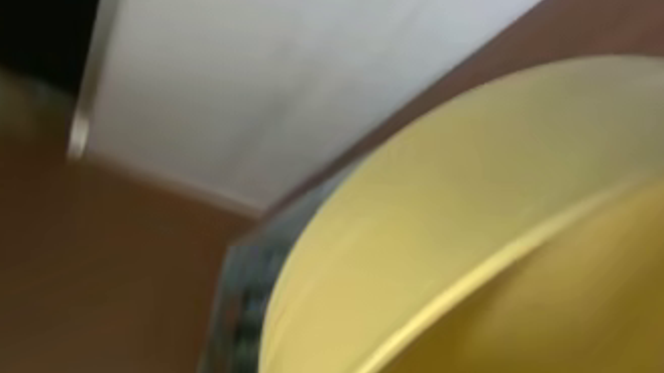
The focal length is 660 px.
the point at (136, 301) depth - 104.0 centimeters
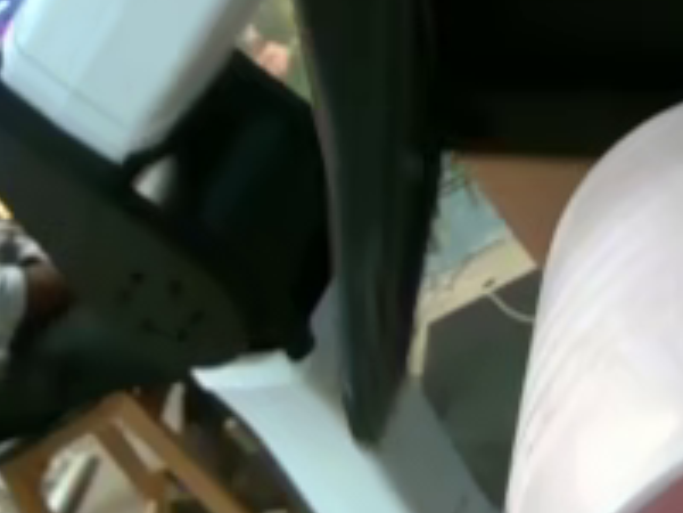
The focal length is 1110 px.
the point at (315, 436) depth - 42.4 centimeters
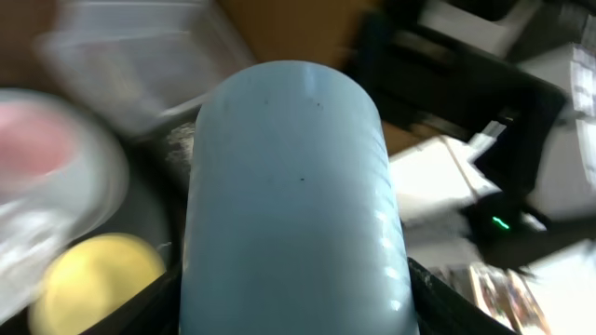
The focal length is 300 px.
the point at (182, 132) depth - 55.5 centimeters
